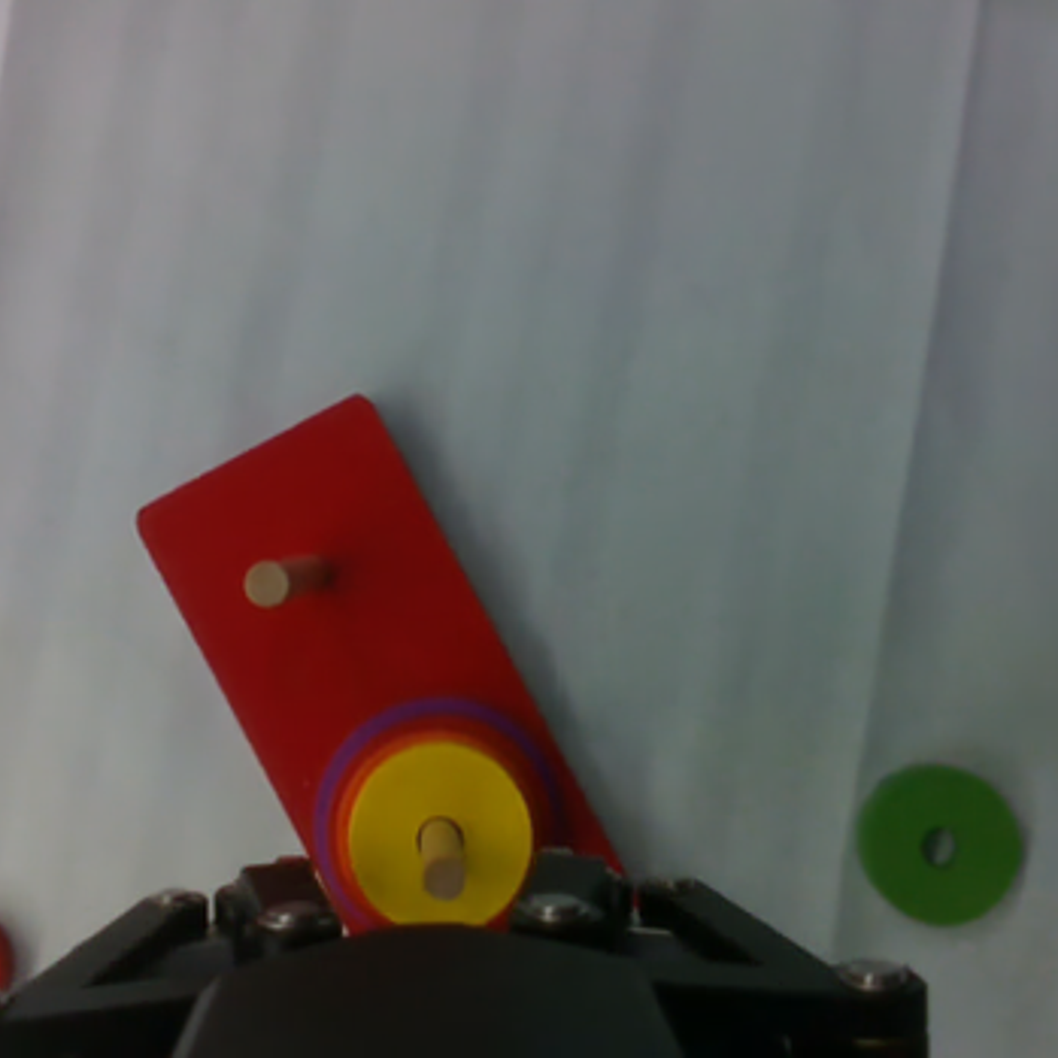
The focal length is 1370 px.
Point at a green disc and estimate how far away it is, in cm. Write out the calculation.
Pixel: (941, 847)
Opposite edges: (879, 784), (997, 902)
Size in the image = sqrt((997 - 879)^2 + (902 - 784)^2) = 167 px
Actual size ≈ 3.6 cm
Distance = focal length * actual size / size in the image = 1370 * 3.6 / 167 = 29.5 cm
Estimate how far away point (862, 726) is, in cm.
30.8
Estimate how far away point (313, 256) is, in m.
0.313
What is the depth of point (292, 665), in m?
0.295
